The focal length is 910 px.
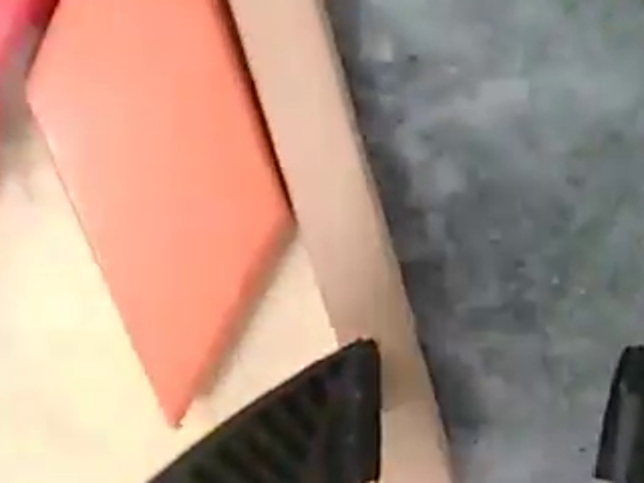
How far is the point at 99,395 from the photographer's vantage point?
15.7cm

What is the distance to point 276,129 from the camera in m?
0.126

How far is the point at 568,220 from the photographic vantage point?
12.6 cm

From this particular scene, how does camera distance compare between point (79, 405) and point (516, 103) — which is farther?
point (79, 405)

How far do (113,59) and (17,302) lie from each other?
0.154 ft

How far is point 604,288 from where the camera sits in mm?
128

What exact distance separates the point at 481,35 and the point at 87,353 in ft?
0.272

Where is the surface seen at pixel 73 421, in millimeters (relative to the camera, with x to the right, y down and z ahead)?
(-41, 30, 159)

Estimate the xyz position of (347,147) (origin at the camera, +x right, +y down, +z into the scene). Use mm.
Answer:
(3, -13, 125)

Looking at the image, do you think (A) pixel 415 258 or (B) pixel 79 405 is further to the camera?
(B) pixel 79 405

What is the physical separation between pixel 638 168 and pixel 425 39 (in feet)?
0.113

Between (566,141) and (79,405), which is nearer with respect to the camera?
(566,141)

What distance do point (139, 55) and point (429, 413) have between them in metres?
0.066

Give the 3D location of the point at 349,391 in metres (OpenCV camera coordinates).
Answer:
(0.004, 0.019, 0.119)

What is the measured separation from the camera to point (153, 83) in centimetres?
13.0

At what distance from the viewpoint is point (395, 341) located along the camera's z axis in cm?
13.4

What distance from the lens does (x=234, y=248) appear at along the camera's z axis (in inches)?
5.36

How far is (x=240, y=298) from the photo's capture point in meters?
0.139

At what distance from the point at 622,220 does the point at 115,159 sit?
73 mm

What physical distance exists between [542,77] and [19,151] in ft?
0.262

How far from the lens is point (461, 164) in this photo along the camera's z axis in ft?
0.409
